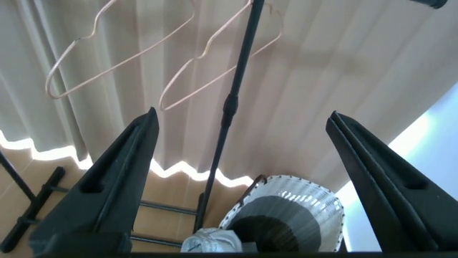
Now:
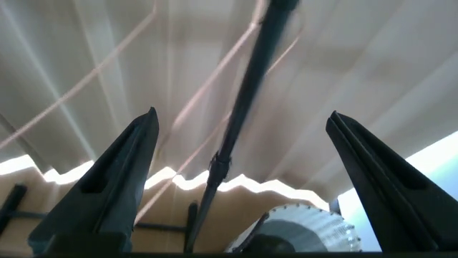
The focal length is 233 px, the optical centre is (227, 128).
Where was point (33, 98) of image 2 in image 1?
[91, 87]
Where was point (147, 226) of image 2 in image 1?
[163, 209]
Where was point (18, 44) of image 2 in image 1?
[92, 43]
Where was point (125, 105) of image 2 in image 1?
[156, 97]
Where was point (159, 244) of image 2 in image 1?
[171, 225]
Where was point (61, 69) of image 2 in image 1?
[115, 63]
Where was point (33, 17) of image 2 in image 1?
[108, 24]
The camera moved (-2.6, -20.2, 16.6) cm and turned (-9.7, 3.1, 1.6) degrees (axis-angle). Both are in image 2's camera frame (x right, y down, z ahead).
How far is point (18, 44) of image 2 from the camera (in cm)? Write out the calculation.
In image 1: (92, 43)
Lens distortion: too large to triangulate
Depth: about 50.7 cm
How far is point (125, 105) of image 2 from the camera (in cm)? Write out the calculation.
In image 1: (156, 97)
Lens distortion: small
Without the rotation = (156, 97) rotated by (9.7, -3.1, -1.6) degrees = (137, 57)
Parallax in y = 57 - 105 = -48 px
Pixels from centre = 57 - 128 = -71 px
Depth = (focal length * move down - pixels from centre * move ahead) / parallax = (233 * (-20.2) - (-71) * 16.6) / (-48) = (-4706.6 - (-1178.6)) / (-48) = -3528 / (-48) = 73.5 cm
